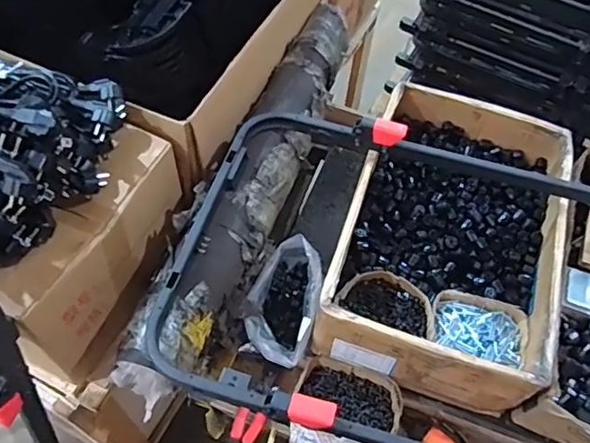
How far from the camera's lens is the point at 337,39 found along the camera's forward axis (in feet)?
3.80

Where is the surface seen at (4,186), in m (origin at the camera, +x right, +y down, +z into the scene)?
(-0.347, -0.042, 0.652)

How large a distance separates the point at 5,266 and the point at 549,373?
0.76m

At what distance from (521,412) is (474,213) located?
36.5cm

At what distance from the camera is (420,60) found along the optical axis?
183.0 centimetres

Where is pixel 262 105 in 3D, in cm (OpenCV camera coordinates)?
(-6.1, -21.8, 101.5)

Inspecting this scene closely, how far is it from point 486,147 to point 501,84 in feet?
2.53

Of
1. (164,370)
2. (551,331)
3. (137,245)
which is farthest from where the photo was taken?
(137,245)

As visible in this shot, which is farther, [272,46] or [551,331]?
[272,46]

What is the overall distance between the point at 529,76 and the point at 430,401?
121.9 centimetres

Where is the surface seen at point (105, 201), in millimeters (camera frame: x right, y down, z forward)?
(-277, -29, 795)

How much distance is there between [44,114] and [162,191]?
0.22m

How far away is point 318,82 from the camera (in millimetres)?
1072

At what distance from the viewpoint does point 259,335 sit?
2.904 ft

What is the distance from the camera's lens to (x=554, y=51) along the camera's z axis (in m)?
1.61

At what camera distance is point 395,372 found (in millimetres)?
859

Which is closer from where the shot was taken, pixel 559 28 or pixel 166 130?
pixel 166 130

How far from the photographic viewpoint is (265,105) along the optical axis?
1.01m

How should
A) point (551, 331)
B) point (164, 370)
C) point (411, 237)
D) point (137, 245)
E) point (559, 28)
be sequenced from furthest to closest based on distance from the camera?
point (559, 28), point (411, 237), point (137, 245), point (551, 331), point (164, 370)

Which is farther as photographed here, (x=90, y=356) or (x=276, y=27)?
(x=276, y=27)

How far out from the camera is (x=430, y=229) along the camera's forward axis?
3.293 ft

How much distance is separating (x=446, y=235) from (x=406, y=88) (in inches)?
11.87

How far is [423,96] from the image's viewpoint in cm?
107.3
